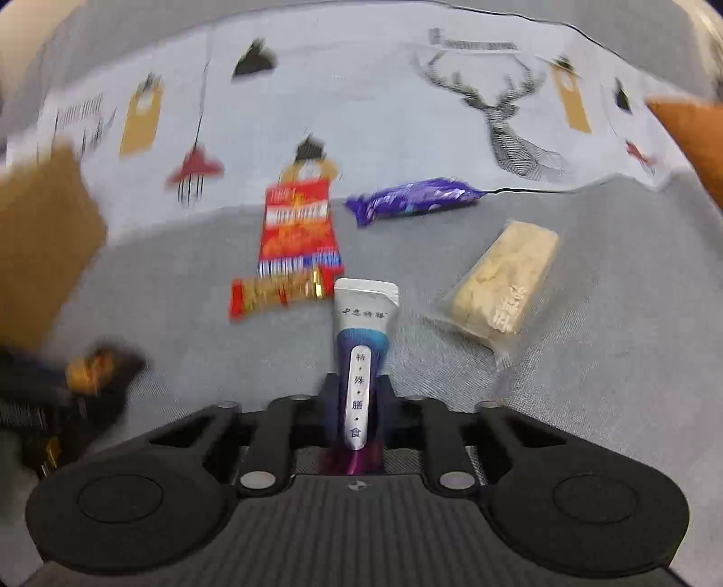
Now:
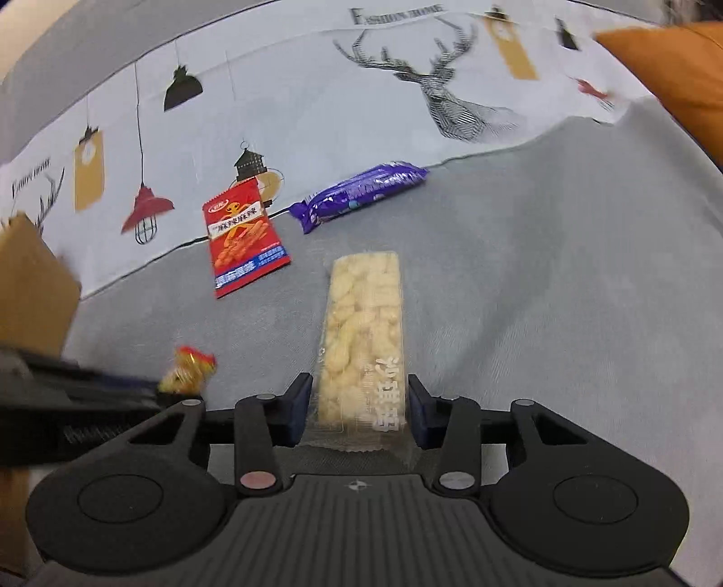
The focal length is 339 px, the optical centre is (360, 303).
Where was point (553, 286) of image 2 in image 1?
[588, 320]
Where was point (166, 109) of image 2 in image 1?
[235, 77]
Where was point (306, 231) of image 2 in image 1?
[360, 225]
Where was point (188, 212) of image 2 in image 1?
[240, 182]
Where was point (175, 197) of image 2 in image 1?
[228, 163]
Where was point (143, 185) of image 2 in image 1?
[197, 145]
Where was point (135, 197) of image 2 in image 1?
[185, 153]
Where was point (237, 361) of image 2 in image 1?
[276, 331]
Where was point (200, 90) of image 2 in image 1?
[271, 68]
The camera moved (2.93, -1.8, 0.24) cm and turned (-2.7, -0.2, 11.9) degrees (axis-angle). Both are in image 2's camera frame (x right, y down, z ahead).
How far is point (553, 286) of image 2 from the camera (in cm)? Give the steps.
Same point in image 1: (588, 320)
Lens distortion: too large to triangulate
Estimated depth ≈ 17.4 cm
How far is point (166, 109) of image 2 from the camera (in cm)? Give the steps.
Same point in image 1: (235, 77)
Lens distortion: too large to triangulate
Estimated depth ≈ 31.3 cm
